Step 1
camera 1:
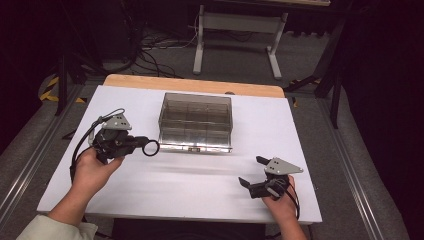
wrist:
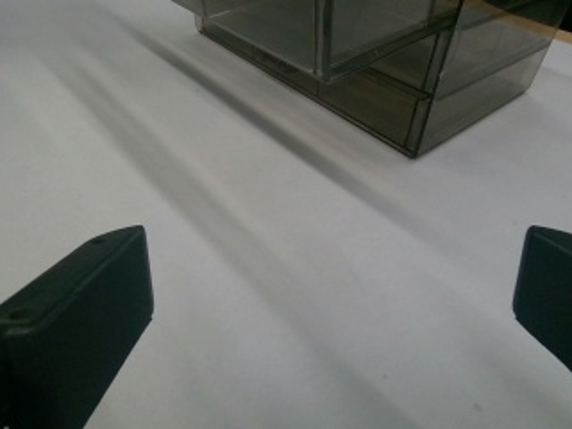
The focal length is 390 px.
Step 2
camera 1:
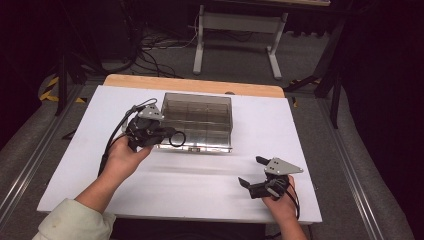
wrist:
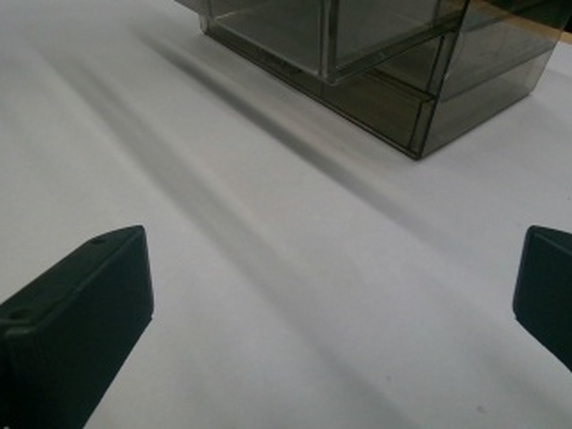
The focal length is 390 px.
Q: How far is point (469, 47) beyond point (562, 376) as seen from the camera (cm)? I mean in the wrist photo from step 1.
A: 5.7
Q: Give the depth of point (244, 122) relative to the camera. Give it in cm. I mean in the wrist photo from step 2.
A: 23.8
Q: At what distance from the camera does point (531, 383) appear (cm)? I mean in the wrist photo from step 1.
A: 12.4
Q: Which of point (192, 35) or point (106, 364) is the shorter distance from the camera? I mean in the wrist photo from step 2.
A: point (106, 364)
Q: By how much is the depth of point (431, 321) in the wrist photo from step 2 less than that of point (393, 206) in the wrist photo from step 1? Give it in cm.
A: 4.3
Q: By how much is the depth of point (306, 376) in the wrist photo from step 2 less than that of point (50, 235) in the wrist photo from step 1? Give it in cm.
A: 4.3
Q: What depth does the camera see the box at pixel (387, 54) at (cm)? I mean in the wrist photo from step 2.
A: 15.2
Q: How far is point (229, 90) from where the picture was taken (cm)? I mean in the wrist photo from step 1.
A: 26.6
